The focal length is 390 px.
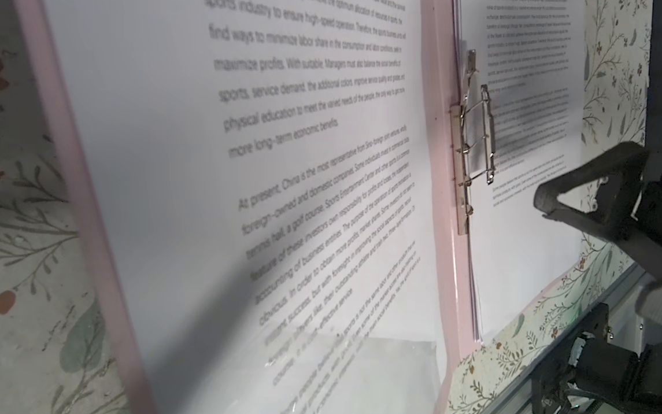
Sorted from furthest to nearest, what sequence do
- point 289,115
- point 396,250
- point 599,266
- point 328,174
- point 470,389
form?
point 599,266, point 470,389, point 396,250, point 328,174, point 289,115

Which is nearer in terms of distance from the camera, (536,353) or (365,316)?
(365,316)

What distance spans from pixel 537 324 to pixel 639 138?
33.8 centimetres

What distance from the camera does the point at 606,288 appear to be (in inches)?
20.34

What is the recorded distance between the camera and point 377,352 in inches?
7.07

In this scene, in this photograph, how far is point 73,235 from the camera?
16.4 cm

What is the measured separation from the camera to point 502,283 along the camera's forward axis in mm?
351

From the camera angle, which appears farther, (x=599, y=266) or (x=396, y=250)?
(x=599, y=266)

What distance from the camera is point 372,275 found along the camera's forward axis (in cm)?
17.4

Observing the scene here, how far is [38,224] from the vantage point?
0.16 meters

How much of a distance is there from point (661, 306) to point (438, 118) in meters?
0.17

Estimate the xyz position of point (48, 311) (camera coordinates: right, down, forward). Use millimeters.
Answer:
(-109, 38, 163)

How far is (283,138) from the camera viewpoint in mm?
122

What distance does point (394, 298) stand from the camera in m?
0.20

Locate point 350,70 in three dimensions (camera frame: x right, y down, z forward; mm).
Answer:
(8, -49, 151)

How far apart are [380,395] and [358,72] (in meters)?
0.14

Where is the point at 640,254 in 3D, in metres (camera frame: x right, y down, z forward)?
(0.209, 0.030, 0.241)

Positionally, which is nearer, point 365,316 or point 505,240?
point 365,316

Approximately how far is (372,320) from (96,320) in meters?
0.12

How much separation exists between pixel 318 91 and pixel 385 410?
0.470ft

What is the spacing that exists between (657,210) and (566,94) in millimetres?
190

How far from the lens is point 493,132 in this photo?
31.2 centimetres

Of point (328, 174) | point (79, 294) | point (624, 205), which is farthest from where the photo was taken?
point (624, 205)
